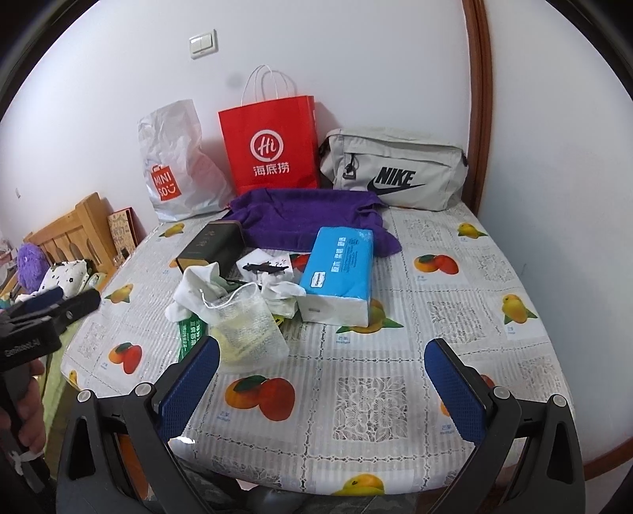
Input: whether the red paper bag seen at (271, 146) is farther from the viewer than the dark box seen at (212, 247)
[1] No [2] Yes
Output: [2] Yes
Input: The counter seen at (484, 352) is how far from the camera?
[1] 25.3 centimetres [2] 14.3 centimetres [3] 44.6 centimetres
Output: [1] 25.3 centimetres
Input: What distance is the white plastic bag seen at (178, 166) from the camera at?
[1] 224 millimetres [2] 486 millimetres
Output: [2] 486 millimetres
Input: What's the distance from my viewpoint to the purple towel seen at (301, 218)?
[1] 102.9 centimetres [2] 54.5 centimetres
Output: [2] 54.5 centimetres
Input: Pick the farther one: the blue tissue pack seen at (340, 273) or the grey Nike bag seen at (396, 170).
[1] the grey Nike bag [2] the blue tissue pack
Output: [1] the grey Nike bag
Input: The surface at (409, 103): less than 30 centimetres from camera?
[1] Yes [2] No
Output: [2] No
